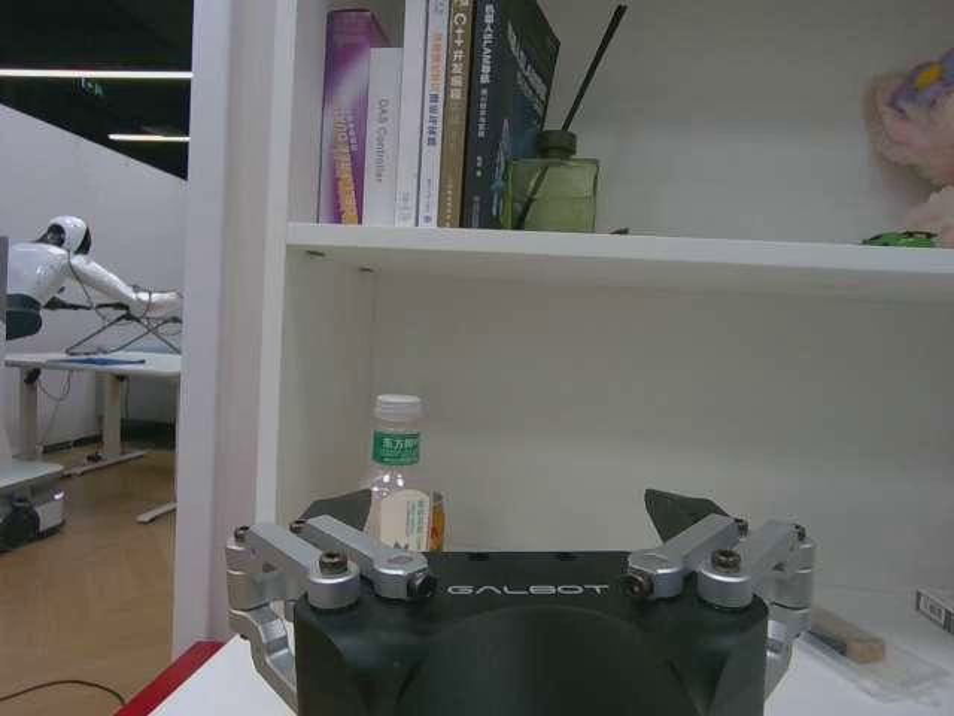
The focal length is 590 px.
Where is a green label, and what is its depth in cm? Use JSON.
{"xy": [395, 448], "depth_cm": 49.9}
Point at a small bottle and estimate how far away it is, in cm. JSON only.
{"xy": [555, 178], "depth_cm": 56.1}
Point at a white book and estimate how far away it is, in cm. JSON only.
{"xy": [385, 58], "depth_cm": 52.7}
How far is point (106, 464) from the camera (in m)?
3.747
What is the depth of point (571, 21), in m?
0.676
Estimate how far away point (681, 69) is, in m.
0.662
